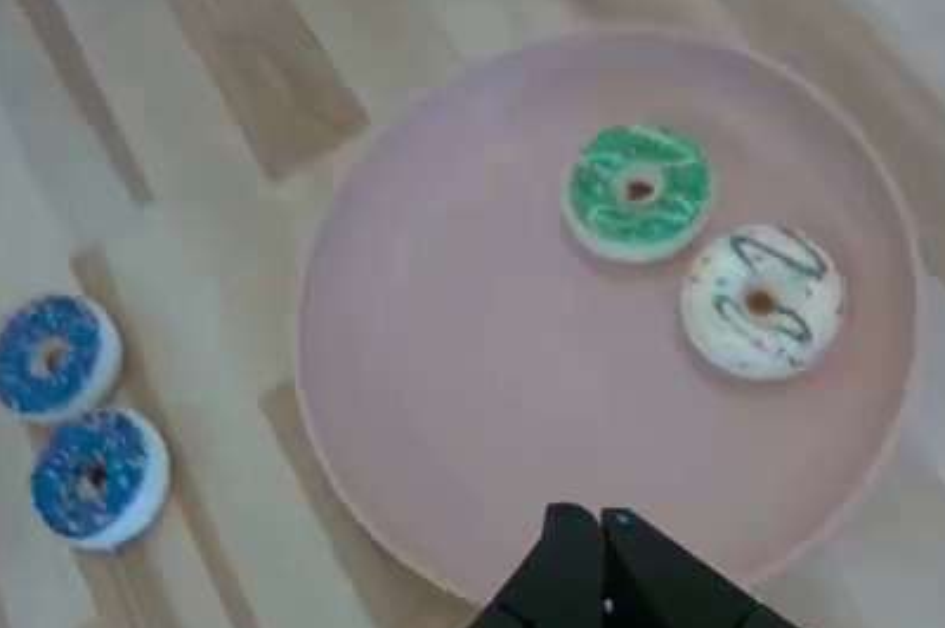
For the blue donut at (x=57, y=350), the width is 1.9 inches.
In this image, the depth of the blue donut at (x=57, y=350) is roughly 11.2 inches.
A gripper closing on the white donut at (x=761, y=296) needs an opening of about 1.9 inches.
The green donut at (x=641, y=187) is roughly 1.9 inches across.
